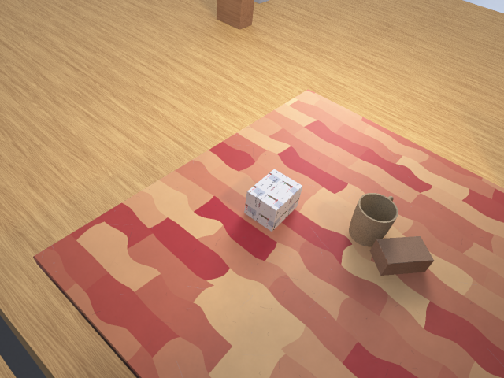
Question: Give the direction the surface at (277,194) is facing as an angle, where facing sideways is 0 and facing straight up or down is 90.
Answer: 90°.

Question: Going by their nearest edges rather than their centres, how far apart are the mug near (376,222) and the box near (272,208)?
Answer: 12.1 cm.

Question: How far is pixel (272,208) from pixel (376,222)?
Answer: 20.7 cm.

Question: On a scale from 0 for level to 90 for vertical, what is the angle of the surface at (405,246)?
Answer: 0°.

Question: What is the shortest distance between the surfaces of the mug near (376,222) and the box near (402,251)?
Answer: 0.7 cm.

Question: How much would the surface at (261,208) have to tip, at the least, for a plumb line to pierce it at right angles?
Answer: 90°.

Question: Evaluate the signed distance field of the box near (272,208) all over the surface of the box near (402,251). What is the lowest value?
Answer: 18.6 cm.

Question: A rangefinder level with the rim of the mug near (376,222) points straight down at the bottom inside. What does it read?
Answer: 8.4 cm.

